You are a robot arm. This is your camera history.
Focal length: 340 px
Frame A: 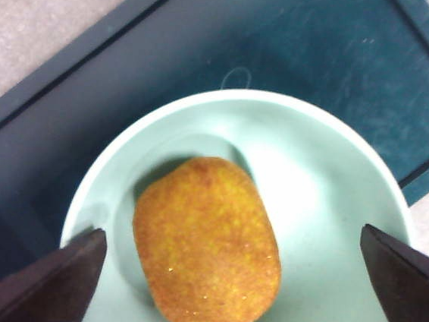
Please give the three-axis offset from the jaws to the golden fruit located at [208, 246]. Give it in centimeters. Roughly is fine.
Left 1 centimetre, then down 1 centimetre, then forward 0 centimetres

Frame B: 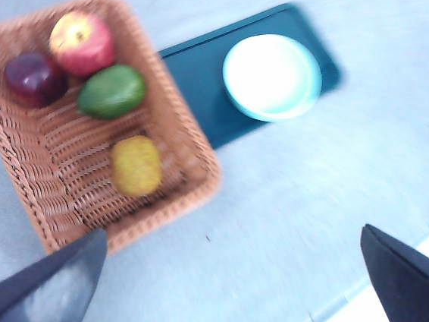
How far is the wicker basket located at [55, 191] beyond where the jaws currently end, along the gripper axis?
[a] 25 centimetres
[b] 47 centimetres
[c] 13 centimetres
a

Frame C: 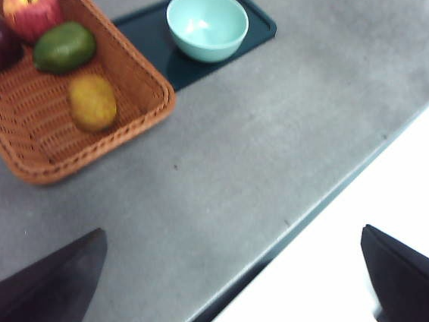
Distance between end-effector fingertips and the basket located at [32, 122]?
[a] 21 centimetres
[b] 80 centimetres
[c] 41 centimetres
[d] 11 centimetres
c

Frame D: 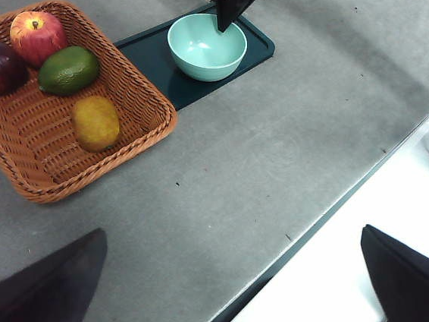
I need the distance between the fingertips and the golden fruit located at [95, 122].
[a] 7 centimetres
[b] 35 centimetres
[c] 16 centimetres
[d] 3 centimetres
b

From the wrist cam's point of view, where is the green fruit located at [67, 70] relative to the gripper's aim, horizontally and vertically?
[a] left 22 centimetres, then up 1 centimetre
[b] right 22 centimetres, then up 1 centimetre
a

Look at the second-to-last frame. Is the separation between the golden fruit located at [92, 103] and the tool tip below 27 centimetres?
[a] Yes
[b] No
b

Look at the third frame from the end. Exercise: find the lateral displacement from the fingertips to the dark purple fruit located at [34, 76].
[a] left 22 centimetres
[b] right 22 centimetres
a

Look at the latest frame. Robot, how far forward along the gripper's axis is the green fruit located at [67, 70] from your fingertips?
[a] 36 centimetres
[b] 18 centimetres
a

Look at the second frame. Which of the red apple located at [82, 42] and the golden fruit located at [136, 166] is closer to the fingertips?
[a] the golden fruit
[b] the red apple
a

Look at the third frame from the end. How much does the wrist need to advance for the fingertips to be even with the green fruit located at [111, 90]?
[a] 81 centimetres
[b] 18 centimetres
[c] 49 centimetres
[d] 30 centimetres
d

